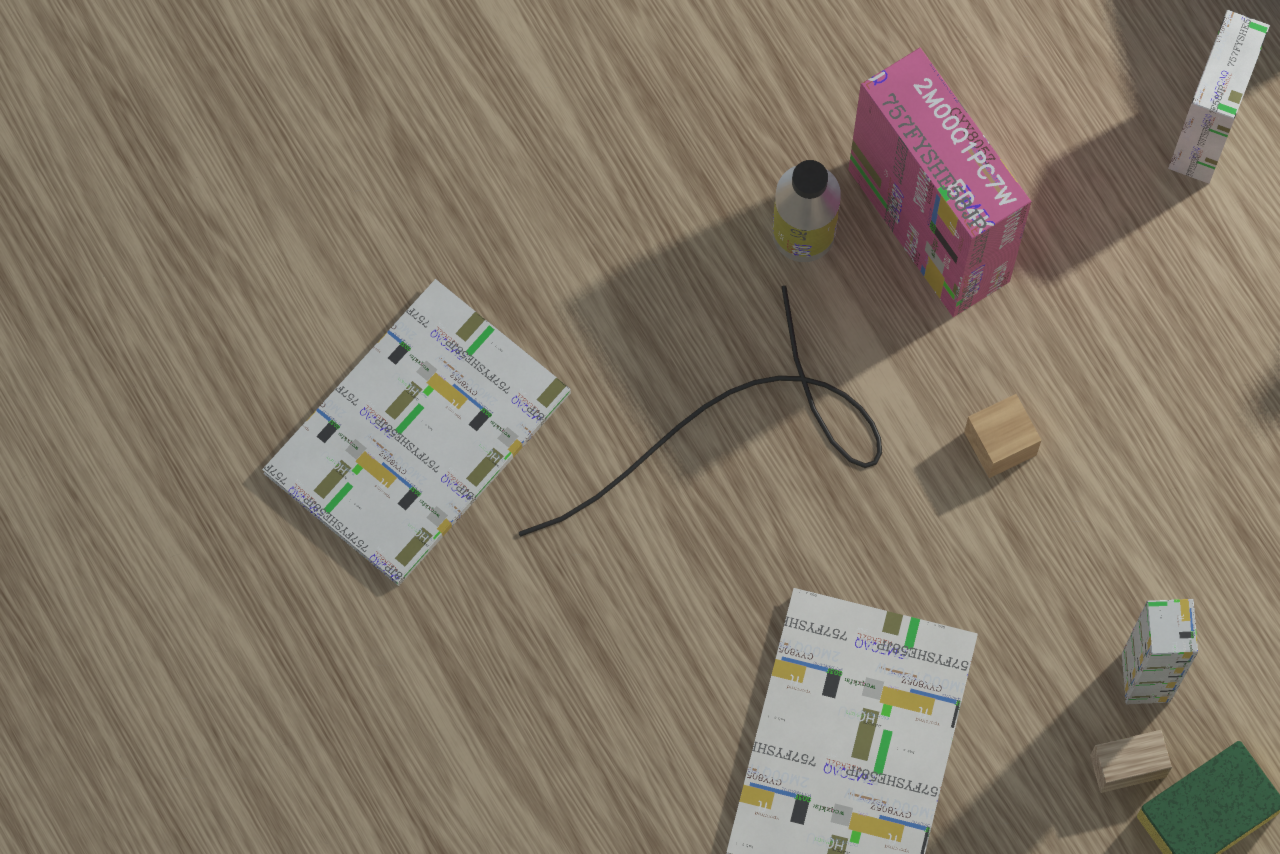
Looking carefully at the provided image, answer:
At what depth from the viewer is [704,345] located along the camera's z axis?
3.566m

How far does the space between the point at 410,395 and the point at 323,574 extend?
0.171 meters

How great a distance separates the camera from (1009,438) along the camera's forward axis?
3495 millimetres

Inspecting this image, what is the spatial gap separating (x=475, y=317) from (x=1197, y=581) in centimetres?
65.5

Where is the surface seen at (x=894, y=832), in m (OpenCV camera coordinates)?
(0.211, 0.336, 3.430)

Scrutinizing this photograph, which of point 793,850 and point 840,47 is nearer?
point 793,850

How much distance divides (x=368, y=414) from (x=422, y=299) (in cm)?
11.2

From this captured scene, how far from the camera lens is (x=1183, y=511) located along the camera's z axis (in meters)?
3.524

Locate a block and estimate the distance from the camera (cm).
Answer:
(1002, 435), 349.5 cm

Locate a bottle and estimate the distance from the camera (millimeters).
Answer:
(806, 211), 3483 millimeters

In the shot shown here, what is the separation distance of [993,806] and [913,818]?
0.071 metres

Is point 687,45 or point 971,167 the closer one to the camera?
point 971,167

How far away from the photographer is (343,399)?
353.8 cm

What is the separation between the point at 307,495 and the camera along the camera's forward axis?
11.529ft

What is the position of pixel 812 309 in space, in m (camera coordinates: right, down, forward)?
(0.149, -0.101, 3.575)

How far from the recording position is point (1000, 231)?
134.22 inches

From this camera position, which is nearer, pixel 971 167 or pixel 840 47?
pixel 971 167

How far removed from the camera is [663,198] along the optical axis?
11.825 ft

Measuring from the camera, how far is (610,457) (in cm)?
353.7
